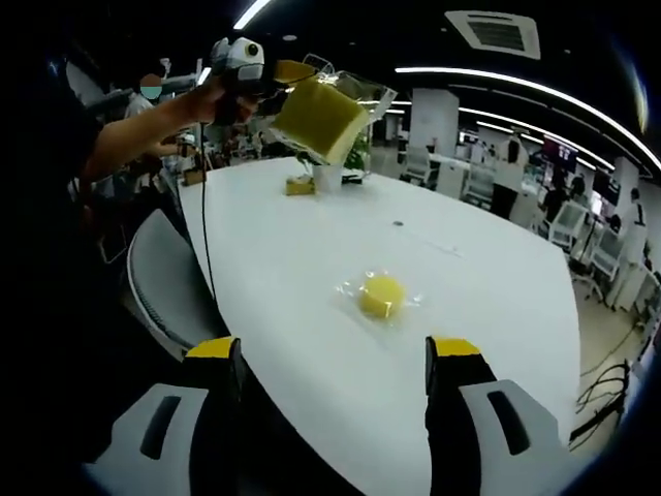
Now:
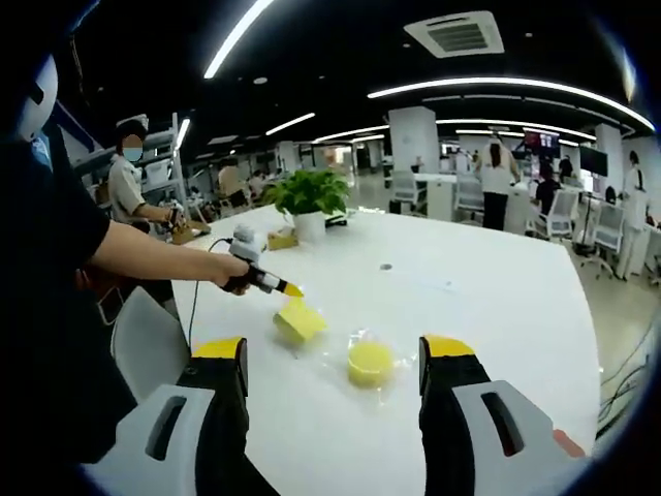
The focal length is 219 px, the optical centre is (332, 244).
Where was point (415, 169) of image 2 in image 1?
[431, 149]
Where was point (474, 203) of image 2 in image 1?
[483, 193]
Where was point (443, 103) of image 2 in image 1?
[469, 93]
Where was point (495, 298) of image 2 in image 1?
[494, 269]
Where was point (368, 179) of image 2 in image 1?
[380, 150]
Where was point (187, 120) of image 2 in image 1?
[209, 68]
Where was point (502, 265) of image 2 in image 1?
[503, 246]
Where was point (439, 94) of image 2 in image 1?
[466, 83]
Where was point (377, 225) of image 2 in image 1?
[392, 189]
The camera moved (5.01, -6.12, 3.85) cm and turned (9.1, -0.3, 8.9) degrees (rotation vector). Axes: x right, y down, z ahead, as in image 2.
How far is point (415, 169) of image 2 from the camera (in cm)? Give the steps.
Same point in image 1: (431, 149)
Lens distortion: too large to triangulate
Depth by eye ≈ 492.3 cm
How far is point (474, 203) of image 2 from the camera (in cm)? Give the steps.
Same point in image 1: (483, 193)
Lens distortion: too large to triangulate
Depth by eye ≈ 256.3 cm
